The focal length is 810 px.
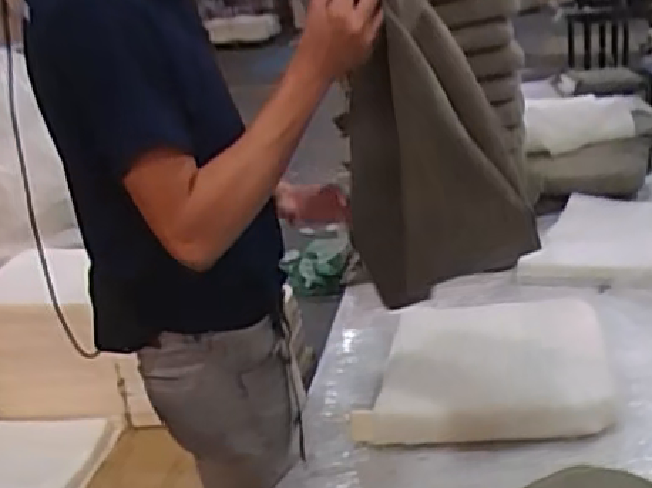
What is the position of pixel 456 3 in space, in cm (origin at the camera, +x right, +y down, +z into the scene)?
(29.0, -52.2, 180.6)

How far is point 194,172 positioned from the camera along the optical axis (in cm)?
102.1

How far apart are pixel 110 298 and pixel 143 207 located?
29.4cm

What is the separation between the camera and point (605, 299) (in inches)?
70.82

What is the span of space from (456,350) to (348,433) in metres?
0.277

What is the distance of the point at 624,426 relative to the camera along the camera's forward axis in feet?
4.174

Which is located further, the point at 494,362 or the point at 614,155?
the point at 614,155

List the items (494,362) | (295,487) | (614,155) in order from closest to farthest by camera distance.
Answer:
1. (295,487)
2. (494,362)
3. (614,155)

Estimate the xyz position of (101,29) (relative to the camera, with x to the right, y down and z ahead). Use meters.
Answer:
(-0.264, -0.256, 1.068)

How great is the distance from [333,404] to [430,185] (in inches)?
24.38

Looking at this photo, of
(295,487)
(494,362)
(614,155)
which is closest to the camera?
(295,487)

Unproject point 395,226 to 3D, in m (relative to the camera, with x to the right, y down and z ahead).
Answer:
(0.097, -0.022, 1.115)

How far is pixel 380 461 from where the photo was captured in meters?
1.316

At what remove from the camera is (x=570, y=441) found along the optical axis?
1.276m

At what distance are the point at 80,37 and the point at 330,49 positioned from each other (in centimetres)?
30.4

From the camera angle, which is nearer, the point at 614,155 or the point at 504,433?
the point at 504,433

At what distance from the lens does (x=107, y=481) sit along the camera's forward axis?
2352mm

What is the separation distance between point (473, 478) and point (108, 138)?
0.735 meters

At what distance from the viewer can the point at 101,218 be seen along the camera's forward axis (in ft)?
4.097

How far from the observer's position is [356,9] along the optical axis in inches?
42.20

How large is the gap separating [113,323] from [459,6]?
104.4 centimetres

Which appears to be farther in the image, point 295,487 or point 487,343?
point 487,343

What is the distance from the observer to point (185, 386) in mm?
1228
